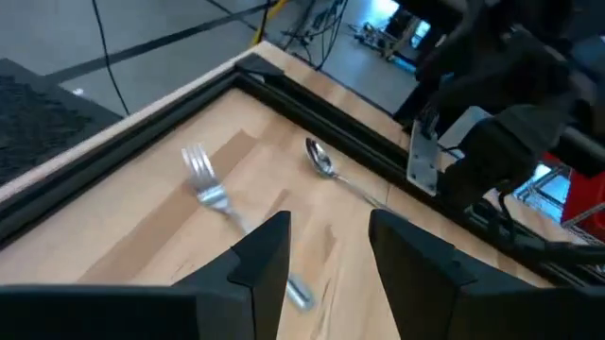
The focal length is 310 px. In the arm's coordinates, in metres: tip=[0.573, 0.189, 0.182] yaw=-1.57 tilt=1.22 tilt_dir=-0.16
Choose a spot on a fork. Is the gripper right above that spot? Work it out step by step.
Fork: at (211, 193)
Where the gripper would land: below the picture
Gap right in the picture ≈ -0.042 m
Gap up in the picture ≈ 0.146 m
Picture right, in the arm's axes = (cos(yaw), sin(yaw)) = (cos(-1.57), sin(-1.57)) = (0.001, -1.000)
Picture up, in the arm's axes = (-sin(yaw), cos(yaw)) = (1.000, 0.001)
Move = gap right × picture right + gap up × picture up = -0.042 × (0.001, -1.000) + 0.146 × (1.000, 0.001) = (0.146, 0.042) m
New position = tip + move = (0.573, 0.189) + (0.146, 0.042) = (0.719, 0.231) m
Distance to move = √(0.146² + 0.042²) = 0.152 m
Lined up (within 0.02 m)? 0.152 ≥ 0.02, so no
